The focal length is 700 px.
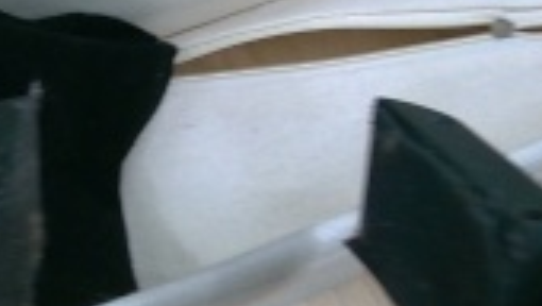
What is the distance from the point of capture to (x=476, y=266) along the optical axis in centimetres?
8.1

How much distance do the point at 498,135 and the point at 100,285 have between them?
0.459 feet

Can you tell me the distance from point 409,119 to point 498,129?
16.0 cm

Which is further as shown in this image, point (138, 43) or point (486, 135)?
point (486, 135)

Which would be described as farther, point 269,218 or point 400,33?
point 400,33

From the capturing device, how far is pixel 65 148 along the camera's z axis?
7.85 inches

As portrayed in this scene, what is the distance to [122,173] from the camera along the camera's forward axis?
0.723ft

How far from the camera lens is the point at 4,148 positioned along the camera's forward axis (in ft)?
0.27

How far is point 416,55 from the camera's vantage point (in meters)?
0.25

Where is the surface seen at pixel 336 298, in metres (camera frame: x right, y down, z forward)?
(0.020, 0.047, 0.239)

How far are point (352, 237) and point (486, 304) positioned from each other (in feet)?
0.14

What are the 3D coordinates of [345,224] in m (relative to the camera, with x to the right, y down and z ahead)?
(0.012, 0.012, 0.127)

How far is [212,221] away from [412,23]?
9.5 cm

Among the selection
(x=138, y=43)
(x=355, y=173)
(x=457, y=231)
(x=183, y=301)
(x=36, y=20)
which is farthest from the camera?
(x=355, y=173)

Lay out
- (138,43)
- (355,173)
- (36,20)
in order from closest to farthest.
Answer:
(36,20)
(138,43)
(355,173)

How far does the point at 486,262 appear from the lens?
7.9cm

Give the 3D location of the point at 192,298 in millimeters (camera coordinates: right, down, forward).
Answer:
(-15, 27, 132)

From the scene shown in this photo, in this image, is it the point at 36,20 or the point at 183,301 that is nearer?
the point at 183,301

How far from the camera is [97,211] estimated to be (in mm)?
210

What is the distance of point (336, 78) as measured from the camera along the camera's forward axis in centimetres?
23.9

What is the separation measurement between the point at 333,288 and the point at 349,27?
8.9 centimetres

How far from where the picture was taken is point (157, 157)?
8.80 inches

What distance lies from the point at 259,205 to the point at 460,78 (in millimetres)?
82
